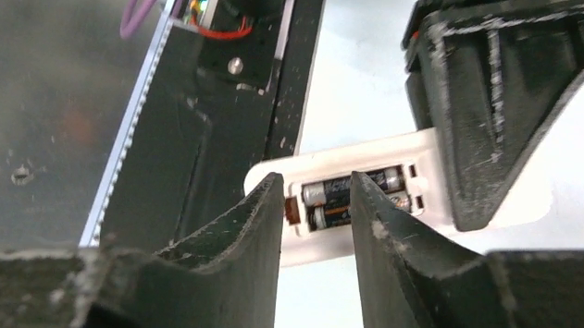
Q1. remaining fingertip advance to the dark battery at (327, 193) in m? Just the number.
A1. 0.007

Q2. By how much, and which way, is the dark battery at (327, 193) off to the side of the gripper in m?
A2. right: 0.004

